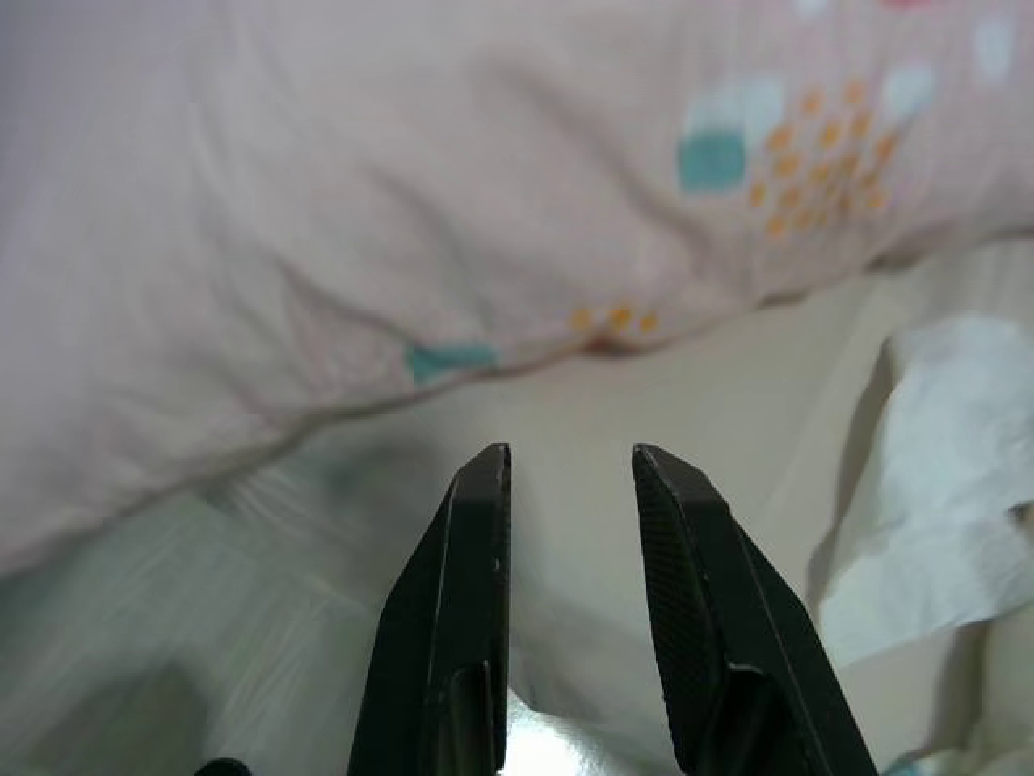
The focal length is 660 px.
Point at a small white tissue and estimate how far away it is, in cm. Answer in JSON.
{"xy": [934, 550], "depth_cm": 26.9}
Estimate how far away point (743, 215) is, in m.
0.24
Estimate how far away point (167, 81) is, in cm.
19.8
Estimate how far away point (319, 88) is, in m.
0.20
